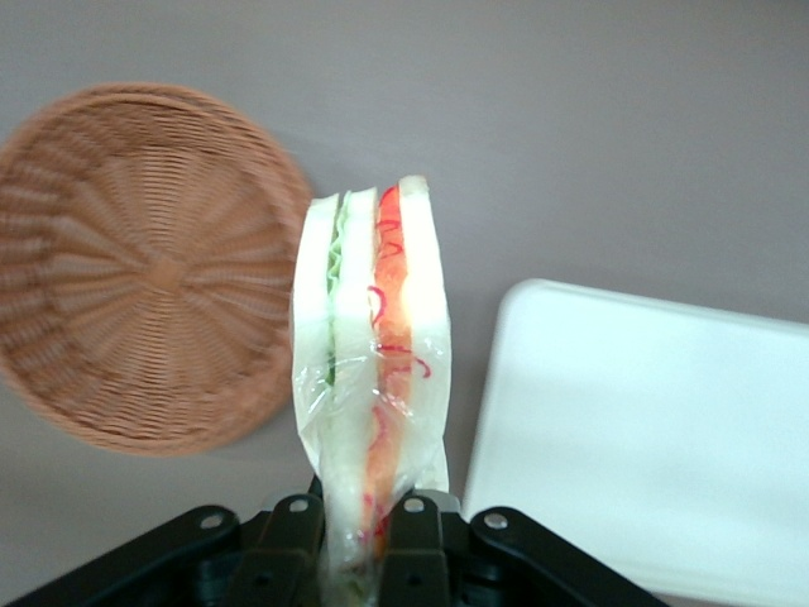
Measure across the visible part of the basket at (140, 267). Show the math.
True size ~ 28.8 cm
Edge pixels: (155, 85), (155, 454)
Size in pixels = 454 - 85 = 369 px
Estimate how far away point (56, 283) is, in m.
0.428
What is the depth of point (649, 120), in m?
0.425
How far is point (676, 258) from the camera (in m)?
0.436
